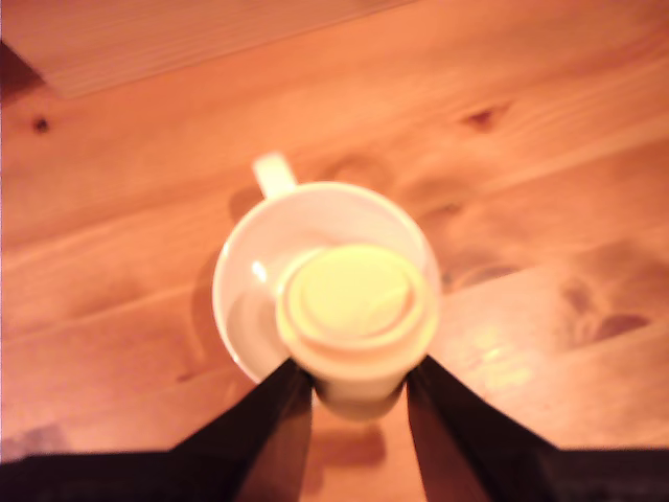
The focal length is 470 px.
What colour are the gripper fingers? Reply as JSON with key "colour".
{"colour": "black"}

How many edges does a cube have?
Twelve edges

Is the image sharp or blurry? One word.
Blurry

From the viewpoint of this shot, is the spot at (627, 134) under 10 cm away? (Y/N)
N

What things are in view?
A cup with a handle, a rounded capsule-like object held above it, and a wooden surface.

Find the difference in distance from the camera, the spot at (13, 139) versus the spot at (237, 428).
Roughly 19.2 cm

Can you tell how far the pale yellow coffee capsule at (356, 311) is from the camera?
Roughly 9.2 cm

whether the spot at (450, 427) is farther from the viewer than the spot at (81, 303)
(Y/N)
N

